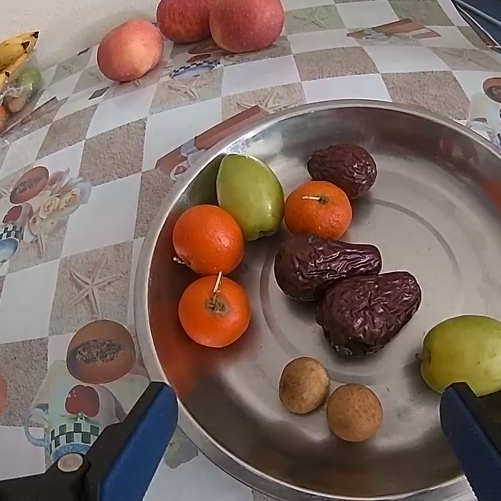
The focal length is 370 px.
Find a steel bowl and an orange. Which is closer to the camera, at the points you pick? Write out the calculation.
Steel bowl: pixel (449, 211), depth ≈ 21.2 cm
Orange: pixel (206, 236), depth ≈ 17.6 cm
Comparison: 17.6 < 21.2
Answer: orange
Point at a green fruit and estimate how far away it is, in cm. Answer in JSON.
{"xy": [473, 350], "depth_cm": 14.3}
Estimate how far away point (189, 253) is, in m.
0.178
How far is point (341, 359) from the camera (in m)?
0.183
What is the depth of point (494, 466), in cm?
7.2
